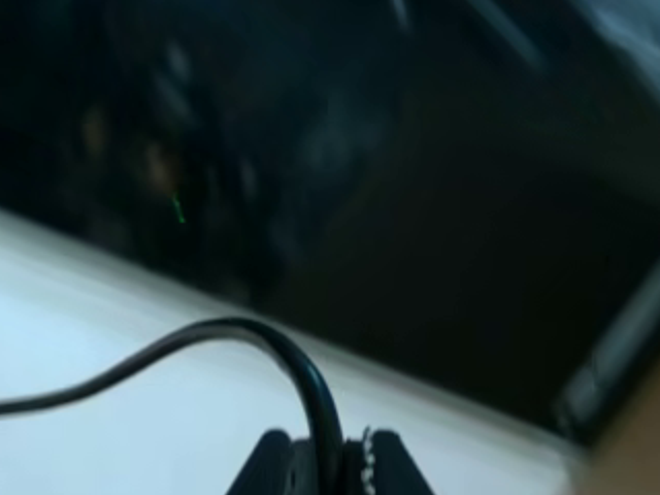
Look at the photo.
For the spot at pixel (141, 21) versus the spot at pixel (483, 9), closer to the camera is the spot at pixel (141, 21).
As the crow flies, the spot at pixel (273, 106) to the spot at pixel (483, 9) is 45.4 centimetres.
Seen from the camera, the spot at pixel (281, 17) lies at a depth of 119.5 centimetres.
The spot at pixel (547, 318) lies at roughly 132.7 centimetres from the camera.
From the lens, the spot at pixel (196, 133) is about 119.9 centimetres away.
The range from the camera to the spot at pixel (273, 106) is 123.6 centimetres.
The spot at pixel (170, 149) has a depth from the camera of 119.0 centimetres.
